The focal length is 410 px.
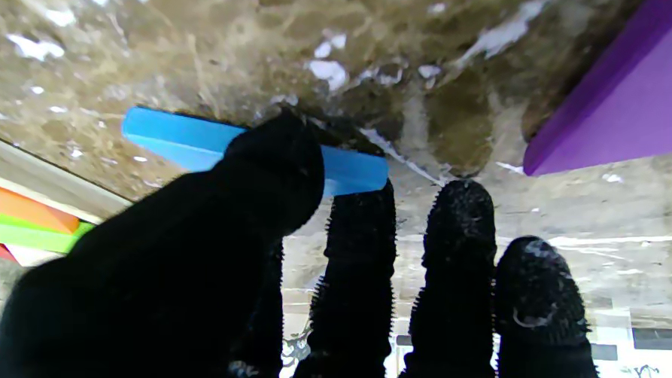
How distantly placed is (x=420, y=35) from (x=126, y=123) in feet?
0.245

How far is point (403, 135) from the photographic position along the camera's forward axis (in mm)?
105

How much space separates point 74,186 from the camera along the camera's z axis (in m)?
0.144

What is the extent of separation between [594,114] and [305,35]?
0.053m

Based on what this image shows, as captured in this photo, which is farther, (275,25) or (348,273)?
(348,273)

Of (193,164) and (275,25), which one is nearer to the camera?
(275,25)

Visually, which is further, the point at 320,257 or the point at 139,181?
the point at 320,257

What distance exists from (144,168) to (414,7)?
10.3cm

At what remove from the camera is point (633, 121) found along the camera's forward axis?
0.077 metres

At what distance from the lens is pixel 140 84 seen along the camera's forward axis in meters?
0.095

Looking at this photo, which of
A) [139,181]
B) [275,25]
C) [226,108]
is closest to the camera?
[275,25]

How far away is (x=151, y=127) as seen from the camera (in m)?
0.104

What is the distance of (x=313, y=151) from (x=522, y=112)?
4.6 cm

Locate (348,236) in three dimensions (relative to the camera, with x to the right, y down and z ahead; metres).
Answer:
(0.003, 0.014, 0.117)

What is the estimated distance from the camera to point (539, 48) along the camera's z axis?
7.7cm

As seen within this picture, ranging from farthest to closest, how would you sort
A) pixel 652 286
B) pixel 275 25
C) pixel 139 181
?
pixel 652 286 → pixel 139 181 → pixel 275 25

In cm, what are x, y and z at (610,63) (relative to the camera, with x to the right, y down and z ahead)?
(4.5, -2.0, 7.3)

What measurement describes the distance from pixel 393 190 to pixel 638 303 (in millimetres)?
205

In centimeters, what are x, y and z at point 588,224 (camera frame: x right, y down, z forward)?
(8.5, 1.2, 14.5)

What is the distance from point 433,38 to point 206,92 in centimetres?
5.1

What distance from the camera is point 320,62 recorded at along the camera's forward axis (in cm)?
8.4

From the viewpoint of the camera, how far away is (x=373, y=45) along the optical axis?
79 mm

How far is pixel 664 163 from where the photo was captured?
107mm
